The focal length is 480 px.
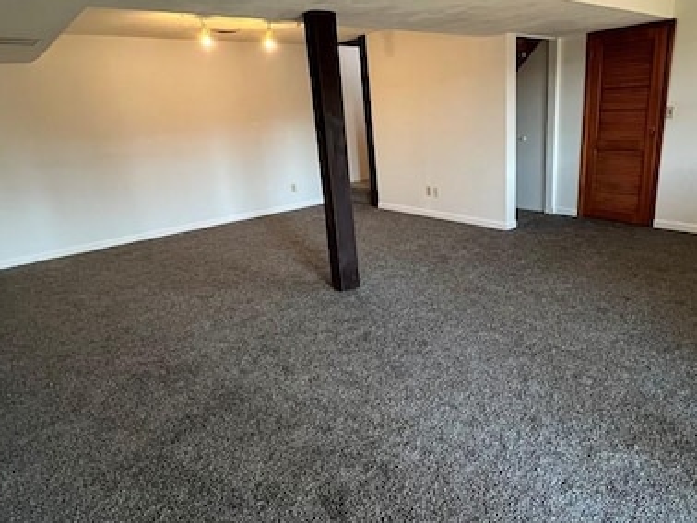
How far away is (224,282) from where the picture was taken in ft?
14.4

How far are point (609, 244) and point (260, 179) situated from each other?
4562 mm

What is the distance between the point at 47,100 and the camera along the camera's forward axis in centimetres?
542

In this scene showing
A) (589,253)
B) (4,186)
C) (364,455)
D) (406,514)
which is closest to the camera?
(406,514)

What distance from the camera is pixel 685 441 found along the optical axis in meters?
1.84

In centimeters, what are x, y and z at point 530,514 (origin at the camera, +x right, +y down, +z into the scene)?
(65, 90, 163)

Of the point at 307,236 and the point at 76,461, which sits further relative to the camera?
the point at 307,236

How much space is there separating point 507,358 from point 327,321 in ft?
4.24

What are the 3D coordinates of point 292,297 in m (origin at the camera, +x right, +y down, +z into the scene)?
(-0.40, 0.29, 3.90)

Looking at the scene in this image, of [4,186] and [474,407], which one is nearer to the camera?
[474,407]

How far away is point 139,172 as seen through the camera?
19.8ft

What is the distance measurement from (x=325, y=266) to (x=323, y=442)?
2.49 meters

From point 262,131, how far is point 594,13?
14.4ft

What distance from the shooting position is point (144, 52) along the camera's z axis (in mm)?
5816

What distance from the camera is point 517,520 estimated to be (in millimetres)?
1614

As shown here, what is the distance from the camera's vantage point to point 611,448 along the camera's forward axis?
6.12 ft

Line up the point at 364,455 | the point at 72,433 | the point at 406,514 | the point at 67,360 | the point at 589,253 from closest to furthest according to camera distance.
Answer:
the point at 406,514 < the point at 364,455 < the point at 72,433 < the point at 67,360 < the point at 589,253

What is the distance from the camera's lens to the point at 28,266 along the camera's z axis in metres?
5.46

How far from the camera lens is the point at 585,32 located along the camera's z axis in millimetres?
4789

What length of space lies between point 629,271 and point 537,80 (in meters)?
2.89

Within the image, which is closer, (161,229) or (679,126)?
(679,126)

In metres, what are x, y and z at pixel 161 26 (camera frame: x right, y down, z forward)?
(-1.79, -2.33, 5.10)

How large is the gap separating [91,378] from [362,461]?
181 centimetres
